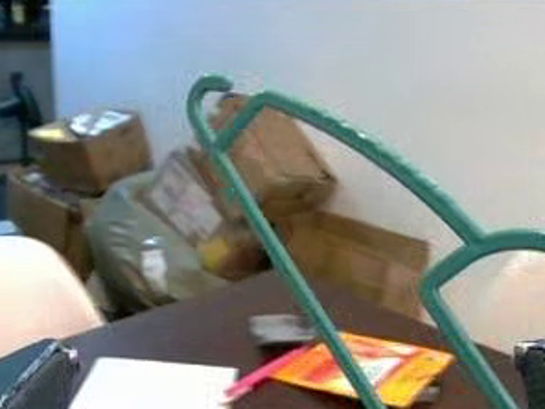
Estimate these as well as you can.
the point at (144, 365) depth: 71 centimeters
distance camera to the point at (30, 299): 87 centimeters
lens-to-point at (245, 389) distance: 67 centimeters
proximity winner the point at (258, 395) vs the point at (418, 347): The point at (258, 395)
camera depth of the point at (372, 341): 76 centimeters
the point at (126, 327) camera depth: 79 centimeters
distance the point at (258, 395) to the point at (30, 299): 35 centimeters
